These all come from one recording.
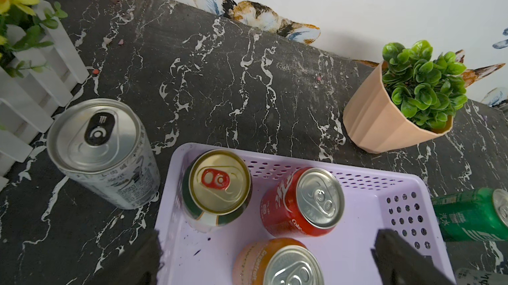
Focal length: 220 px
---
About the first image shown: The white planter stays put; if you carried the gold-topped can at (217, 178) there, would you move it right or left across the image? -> Left.
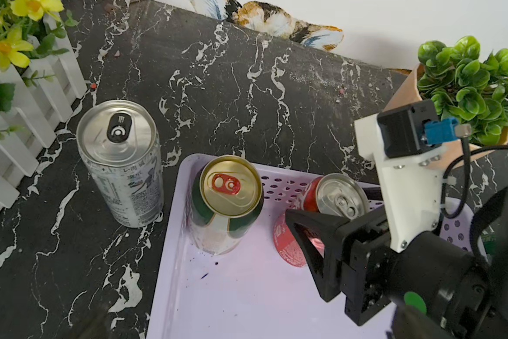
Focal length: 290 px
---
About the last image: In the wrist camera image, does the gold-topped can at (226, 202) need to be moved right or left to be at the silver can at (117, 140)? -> Left.
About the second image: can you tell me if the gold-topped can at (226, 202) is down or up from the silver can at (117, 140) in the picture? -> Down.
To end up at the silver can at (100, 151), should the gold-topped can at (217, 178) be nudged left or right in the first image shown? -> Left.
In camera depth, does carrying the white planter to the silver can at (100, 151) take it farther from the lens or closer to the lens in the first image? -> Closer.
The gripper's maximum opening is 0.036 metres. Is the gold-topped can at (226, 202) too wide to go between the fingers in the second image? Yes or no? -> Yes.
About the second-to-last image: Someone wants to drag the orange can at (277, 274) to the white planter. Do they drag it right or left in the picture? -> Left.
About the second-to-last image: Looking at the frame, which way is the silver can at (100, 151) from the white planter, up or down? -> Down.
